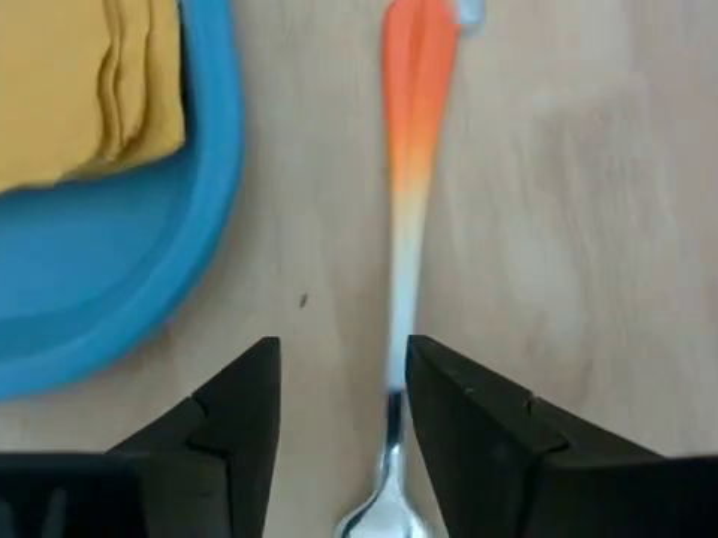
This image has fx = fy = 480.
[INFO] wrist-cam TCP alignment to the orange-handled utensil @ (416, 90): 2.4 centimeters right, then 5.6 centimeters up
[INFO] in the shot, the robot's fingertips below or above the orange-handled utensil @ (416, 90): below
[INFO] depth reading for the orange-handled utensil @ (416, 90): 13.8 centimeters
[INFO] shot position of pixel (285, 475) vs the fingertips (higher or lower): lower
